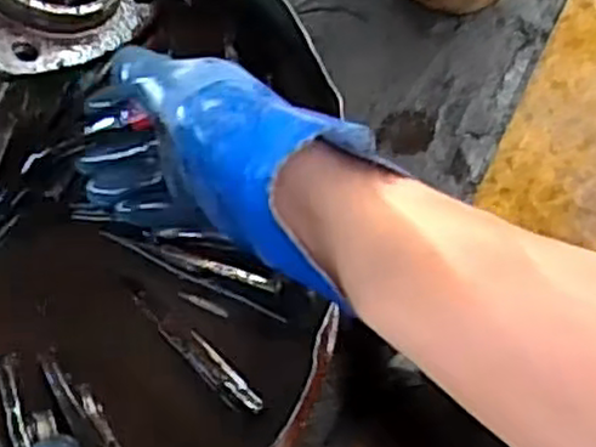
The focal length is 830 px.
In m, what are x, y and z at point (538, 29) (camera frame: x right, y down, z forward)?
(0.296, -0.238, 1.037)

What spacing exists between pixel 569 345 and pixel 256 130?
0.528 ft

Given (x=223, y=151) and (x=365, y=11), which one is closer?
(x=223, y=151)

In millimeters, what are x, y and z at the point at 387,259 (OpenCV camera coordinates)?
(39, 16, 365)

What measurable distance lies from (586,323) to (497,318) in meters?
0.036

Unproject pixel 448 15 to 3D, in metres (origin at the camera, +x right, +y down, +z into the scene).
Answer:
(0.182, -0.252, 1.020)

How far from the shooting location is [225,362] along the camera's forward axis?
1.730 ft

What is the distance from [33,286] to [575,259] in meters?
0.355

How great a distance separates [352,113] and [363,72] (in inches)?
2.29

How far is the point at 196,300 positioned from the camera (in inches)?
21.32

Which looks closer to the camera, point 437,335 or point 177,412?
point 437,335

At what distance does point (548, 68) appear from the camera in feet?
3.389

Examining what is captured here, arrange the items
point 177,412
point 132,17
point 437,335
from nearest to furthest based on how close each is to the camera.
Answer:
point 437,335
point 177,412
point 132,17

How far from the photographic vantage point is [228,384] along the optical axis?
1.715ft

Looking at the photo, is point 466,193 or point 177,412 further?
point 466,193

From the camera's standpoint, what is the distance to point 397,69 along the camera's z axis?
3.300 ft

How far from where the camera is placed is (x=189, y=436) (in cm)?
51.6

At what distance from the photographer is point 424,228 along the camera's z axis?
14.11 inches

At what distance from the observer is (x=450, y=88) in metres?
0.999

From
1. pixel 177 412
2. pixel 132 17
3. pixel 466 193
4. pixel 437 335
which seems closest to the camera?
pixel 437 335

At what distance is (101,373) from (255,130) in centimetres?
23.8

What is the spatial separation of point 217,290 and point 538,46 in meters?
0.656

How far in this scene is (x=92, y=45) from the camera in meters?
0.536
